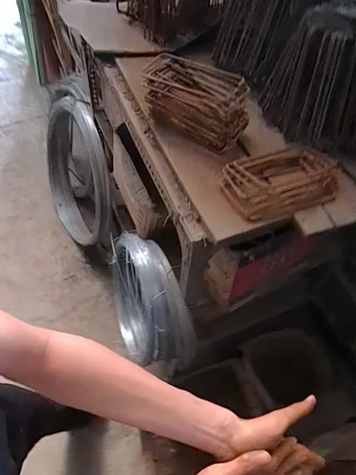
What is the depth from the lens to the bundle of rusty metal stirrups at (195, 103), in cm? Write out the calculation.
Opposite edges: (148, 63), (246, 128)
Actual size parallel to the image plane ≈ 25.1 cm
Size in pixels = √((246 − 148)² + (128 − 63)²) = 118 px
Focal length ≈ 310 px
Depth = focal length × actual size ÷ size in pixels = 310 × 25.1 ÷ 118 = 65.9 cm
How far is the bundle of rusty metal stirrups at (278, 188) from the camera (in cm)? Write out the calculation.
Opposite edges: (224, 196), (338, 167)
Actual size parallel to the image plane ≈ 22.5 cm
Size in pixels = √((338 − 224)² + (196 − 167)²) = 118 px
Depth = focal length × actual size ÷ size in pixels = 310 × 22.5 ÷ 118 = 59.1 cm
